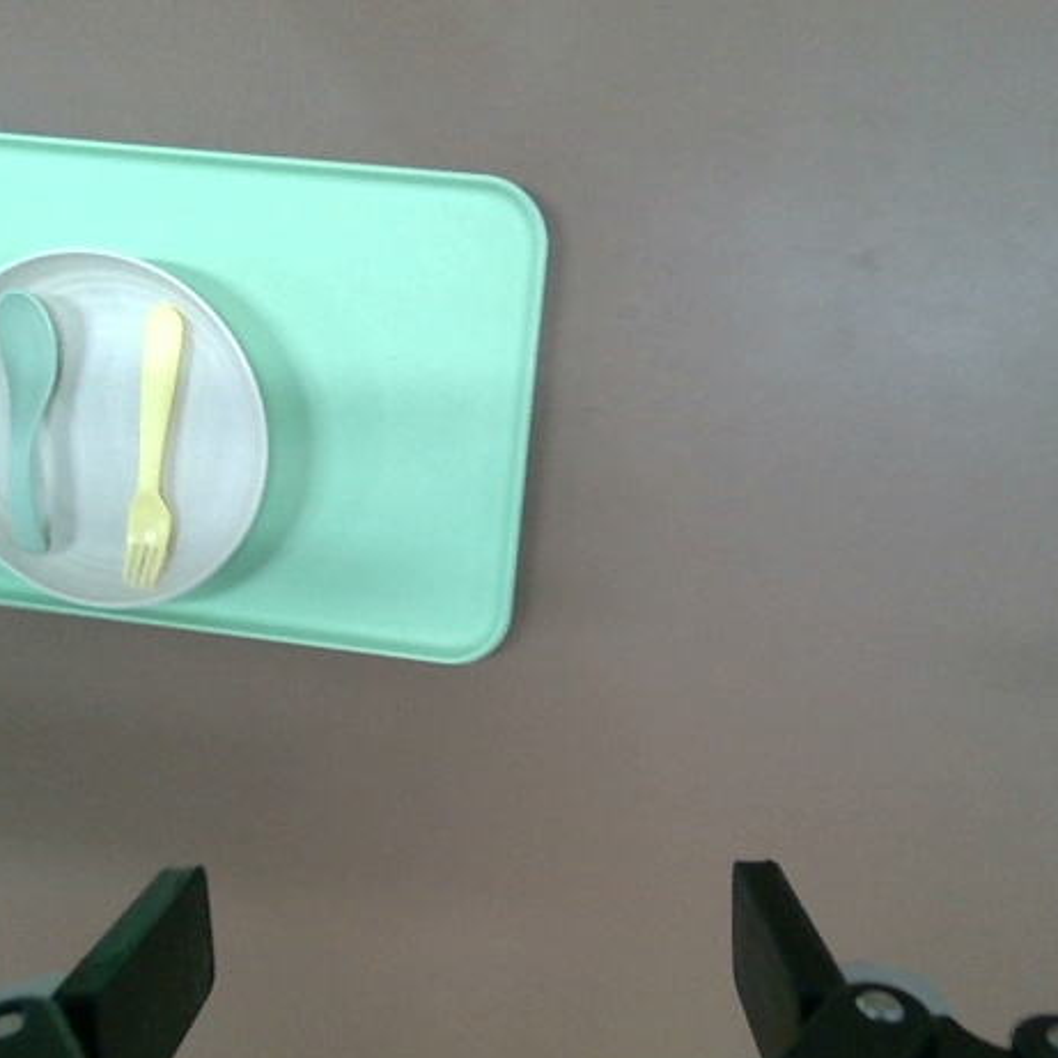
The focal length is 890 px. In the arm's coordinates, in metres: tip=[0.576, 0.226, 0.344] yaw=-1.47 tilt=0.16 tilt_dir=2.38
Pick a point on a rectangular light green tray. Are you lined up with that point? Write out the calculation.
Rectangular light green tray: at (375, 292)
Spot straight below the gripper: (580, 527)
Error right in the picture ≈ -0.110 m
Error up in the picture ≈ 0.128 m
Picture right, in the arm's axes = (cos(yaw), sin(yaw)) = (cos(-1.47), sin(-1.47)) = (0.101, -0.995)
Picture up, in the arm's axes = (-sin(yaw), cos(yaw)) = (0.995, 0.101)
Move = error right × picture right + error up × picture up = -0.110 × (0.101, -0.995) + 0.128 × (0.995, 0.101) = (0.116, 0.122) m
Target = tip + move = (0.576, 0.226) + (0.116, 0.122) = (0.692, 0.348) m
Distance to move = √(0.116² + 0.122²) = 0.168 m
Lined up (within 0.02 m)? 0.168 ≥ 0.02, so no
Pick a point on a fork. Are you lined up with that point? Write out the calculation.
Fork: at (150, 522)
Spot straight below the gripper: (580, 527)
Error right in the picture ≈ -0.246 m
Error up in the picture ≈ 0.003 m
Picture right, in the arm's axes = (cos(yaw), sin(yaw)) = (cos(-1.47), sin(-1.47)) = (0.101, -0.995)
Picture up, in the arm's axes = (-sin(yaw), cos(yaw)) = (0.995, 0.101)
Move = error right × picture right + error up × picture up = -0.246 × (0.101, -0.995) + 0.003 × (0.995, 0.101) = (-0.022, 0.245) m
Target = tip + move = (0.576, 0.226) + (-0.022, 0.245) = (0.554, 0.471) m
Distance to move = √((-0.022)² + 0.245²) = 0.246 m
Lined up (within 0.02 m)? 0.246 ≥ 0.02, so no
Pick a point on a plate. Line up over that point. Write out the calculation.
Plate: at (99, 297)
Spot straight below the gripper: (580, 527)
Error right in the picture ≈ -0.264 m
Error up in the picture ≈ 0.128 m
Picture right, in the arm's axes = (cos(yaw), sin(yaw)) = (cos(-1.47), sin(-1.47)) = (0.101, -0.995)
Picture up, in the arm's axes = (-sin(yaw), cos(yaw)) = (0.995, 0.101)
Move = error right × picture right + error up × picture up = -0.264 × (0.101, -0.995) + 0.128 × (0.995, 0.101) = (0.101, 0.276) m
Target = tip + move = (0.576, 0.226) + (0.101, 0.276) = (0.677, 0.502) m
Distance to move = √(0.101² + 0.276²) = 0.294 m
Lined up before the move (within 0.02 m)? 0.294 ≥ 0.02, so no
